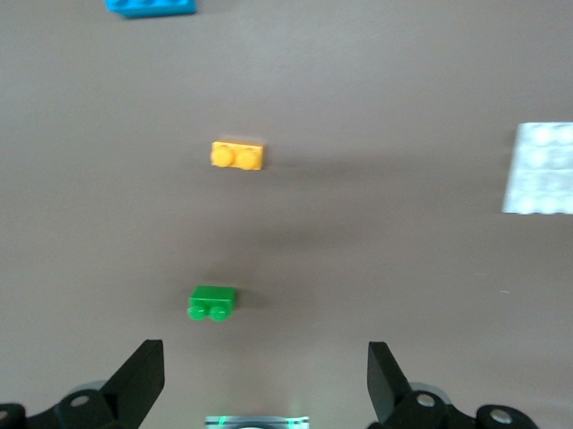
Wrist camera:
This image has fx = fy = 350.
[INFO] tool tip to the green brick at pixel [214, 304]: 38 centimetres
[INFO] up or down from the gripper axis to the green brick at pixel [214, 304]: down
